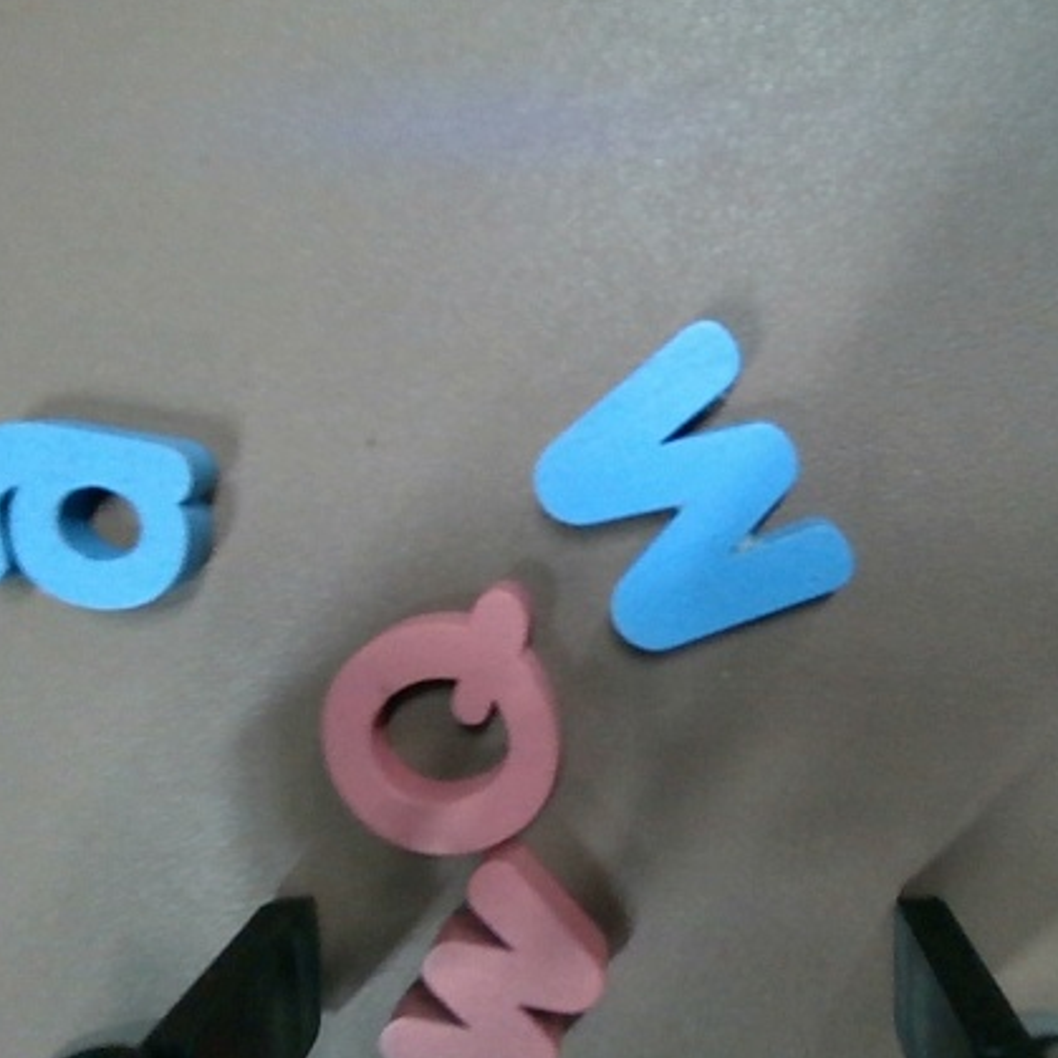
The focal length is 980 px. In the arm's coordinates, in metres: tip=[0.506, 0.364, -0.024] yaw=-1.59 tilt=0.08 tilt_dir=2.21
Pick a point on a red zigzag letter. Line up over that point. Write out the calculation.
Red zigzag letter: pixel (516, 968)
Going straight down, the gripper lands at: (605, 912)
Error right in the picture ≈ -0.009 m
Error up in the picture ≈ 0.006 m (measured parallel to the ground, though from here the point appears below the landing spot)
Picture right, in the arm's axes = (cos(yaw), sin(yaw)) = (cos(-1.59), sin(-1.59)) = (-0.019, -1.000)
Picture up, in the arm's axes = (-sin(yaw), cos(yaw)) = (1.000, -0.019)
Move = error right · picture right + error up · picture up = -0.009 · (-0.019, -1.000) + 0.006 · (1.000, -0.019) = (0.006, 0.009) m
New position = tip + move = (0.506, 0.364) + (0.006, 0.009) = (0.512, 0.373) m
Distance to move = √(0.006² + 0.009²) = 0.011 m
Lined up to begin with (within 0.02 m)? 0.011 < 0.02, so yes
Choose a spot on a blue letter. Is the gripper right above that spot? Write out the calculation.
Blue letter: pixel (710, 576)
Going straight down, the gripper lands at: (605, 912)
Error right in the picture ≈ 0.018 m
Error up in the picture ≈ 0.061 m
Picture right, in the arm's axes = (cos(yaw), sin(yaw)) = (cos(-1.59), sin(-1.59)) = (-0.019, -1.000)
Picture up, in the arm's axes = (-sin(yaw), cos(yaw)) = (1.000, -0.019)
Move = error right · picture right + error up · picture up = 0.018 · (-0.019, -1.000) + 0.061 · (1.000, -0.019) = (0.061, -0.019) m
New position = tip + move = (0.506, 0.364) + (0.061, -0.019) = (0.567, 0.345) m
Distance to move = √(0.061² + (-0.019)²) = 0.064 m
Lined up (within 0.02 m)? 0.064 ≥ 0.02, so no
